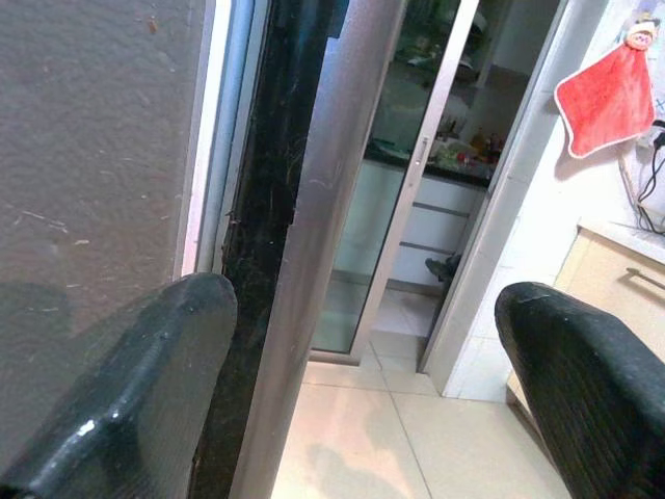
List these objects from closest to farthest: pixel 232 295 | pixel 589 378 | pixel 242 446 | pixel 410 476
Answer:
pixel 589 378, pixel 232 295, pixel 242 446, pixel 410 476

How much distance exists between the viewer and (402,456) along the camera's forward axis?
107.8 centimetres

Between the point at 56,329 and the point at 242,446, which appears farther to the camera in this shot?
the point at 242,446

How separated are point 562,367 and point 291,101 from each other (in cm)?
9.0

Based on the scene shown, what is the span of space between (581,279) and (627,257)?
121 mm

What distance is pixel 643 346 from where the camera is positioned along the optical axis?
69 mm

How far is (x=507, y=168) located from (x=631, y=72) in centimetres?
34.3

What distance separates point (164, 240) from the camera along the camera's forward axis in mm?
122

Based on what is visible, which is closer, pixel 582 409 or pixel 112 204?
pixel 582 409

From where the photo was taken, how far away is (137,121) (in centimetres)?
10.9

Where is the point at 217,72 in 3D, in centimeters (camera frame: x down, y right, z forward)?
(-4.5, -3.0, 11.0)

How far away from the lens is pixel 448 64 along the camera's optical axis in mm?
1069

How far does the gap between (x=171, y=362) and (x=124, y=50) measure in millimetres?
78

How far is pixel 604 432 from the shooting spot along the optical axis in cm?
6.4

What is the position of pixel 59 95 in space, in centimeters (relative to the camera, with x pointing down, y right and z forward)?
(-3.7, -6.6, 10.2)

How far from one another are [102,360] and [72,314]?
0.213 ft

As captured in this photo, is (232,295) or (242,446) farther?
(242,446)

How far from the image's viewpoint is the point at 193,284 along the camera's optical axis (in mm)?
88

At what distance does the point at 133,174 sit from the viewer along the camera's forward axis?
0.113 metres

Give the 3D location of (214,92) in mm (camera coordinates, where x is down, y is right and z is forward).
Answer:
(-41, -31, 111)

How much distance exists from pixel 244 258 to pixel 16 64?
71 mm

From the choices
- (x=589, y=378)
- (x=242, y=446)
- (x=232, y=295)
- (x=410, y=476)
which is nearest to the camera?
(x=589, y=378)

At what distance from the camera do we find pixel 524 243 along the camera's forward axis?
1.147m
